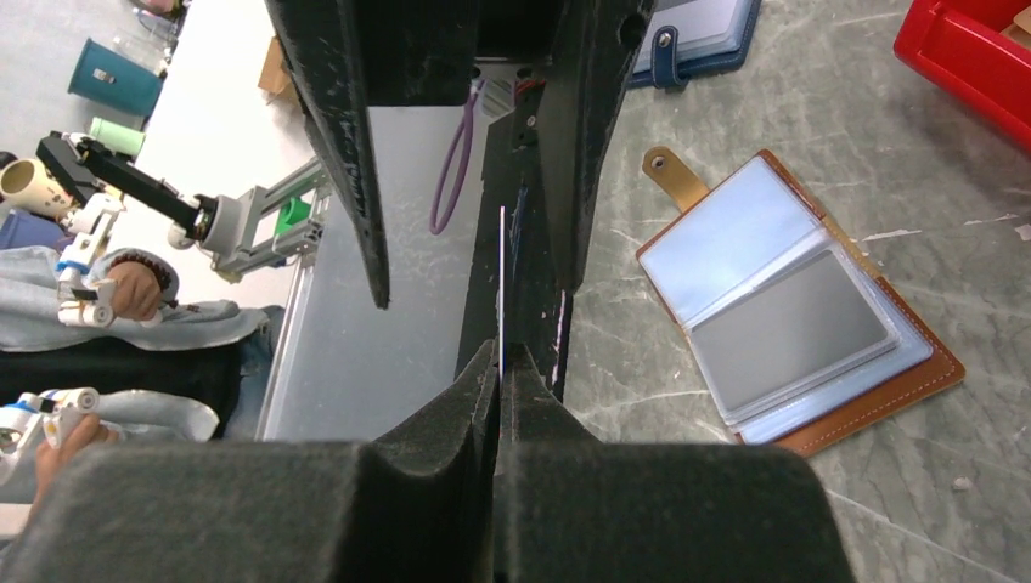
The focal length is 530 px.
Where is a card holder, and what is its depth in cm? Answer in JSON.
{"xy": [817, 352], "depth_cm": 26.1}
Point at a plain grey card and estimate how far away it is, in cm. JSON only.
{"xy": [804, 324], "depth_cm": 26.8}
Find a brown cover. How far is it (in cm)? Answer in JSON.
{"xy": [939, 373], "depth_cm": 22.9}
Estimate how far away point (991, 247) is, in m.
0.233
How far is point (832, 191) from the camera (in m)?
0.290
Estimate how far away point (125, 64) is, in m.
2.238
